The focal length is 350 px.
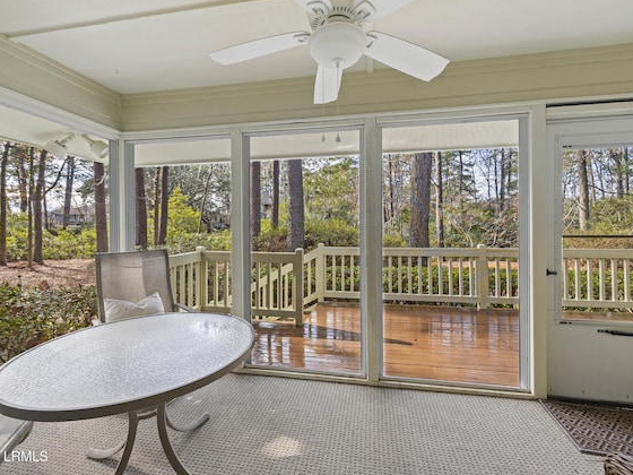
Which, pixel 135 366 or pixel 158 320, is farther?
pixel 158 320

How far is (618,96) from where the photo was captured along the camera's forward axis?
2375 millimetres

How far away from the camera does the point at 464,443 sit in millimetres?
2017

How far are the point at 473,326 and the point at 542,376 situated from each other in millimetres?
568

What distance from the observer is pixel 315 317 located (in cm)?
312

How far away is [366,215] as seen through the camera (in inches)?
112

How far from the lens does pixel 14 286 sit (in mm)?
2484

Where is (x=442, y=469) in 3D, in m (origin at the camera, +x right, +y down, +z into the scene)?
(0.66, 1.21, 1.80)

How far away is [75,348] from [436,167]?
2659 millimetres

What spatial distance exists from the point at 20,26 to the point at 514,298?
389 cm

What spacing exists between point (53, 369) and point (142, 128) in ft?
7.97

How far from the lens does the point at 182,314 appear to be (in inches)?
90.1

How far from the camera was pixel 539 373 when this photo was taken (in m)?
2.55

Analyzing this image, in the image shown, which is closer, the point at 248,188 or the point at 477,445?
the point at 477,445

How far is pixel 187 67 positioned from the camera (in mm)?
2709

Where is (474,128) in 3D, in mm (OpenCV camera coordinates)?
(1256, -868, 2749)

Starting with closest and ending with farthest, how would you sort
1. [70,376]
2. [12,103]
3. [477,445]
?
[70,376], [477,445], [12,103]

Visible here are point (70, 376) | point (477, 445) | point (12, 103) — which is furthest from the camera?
point (12, 103)

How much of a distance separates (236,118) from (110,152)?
4.29 ft

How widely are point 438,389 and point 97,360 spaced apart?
2.32 meters

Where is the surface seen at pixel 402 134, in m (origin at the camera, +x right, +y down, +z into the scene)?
(0.71, -0.85, 2.85)

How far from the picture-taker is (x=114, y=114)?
320 cm

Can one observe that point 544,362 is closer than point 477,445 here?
No
